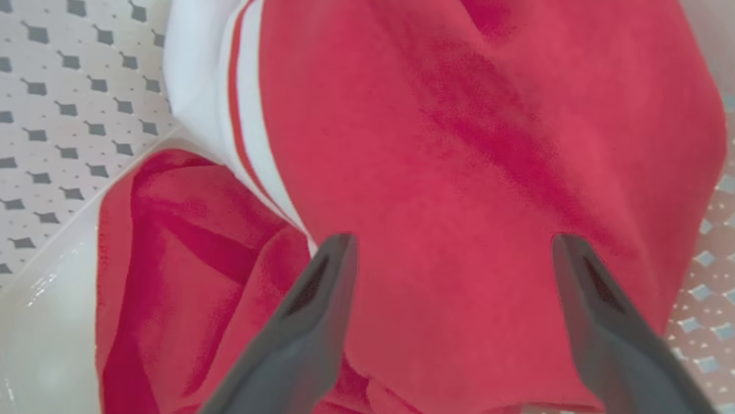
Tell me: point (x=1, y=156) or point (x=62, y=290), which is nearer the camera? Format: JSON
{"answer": "point (x=1, y=156)"}

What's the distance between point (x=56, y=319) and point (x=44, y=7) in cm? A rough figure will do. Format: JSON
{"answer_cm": 14}

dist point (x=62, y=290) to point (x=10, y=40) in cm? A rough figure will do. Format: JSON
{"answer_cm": 12}

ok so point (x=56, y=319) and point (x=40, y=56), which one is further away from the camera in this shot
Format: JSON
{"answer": "point (x=56, y=319)"}

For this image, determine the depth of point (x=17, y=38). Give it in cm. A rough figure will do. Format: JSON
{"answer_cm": 16}

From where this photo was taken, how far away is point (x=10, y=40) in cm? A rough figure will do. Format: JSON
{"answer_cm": 16}

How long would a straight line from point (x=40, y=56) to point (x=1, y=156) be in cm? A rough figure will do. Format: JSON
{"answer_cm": 4}

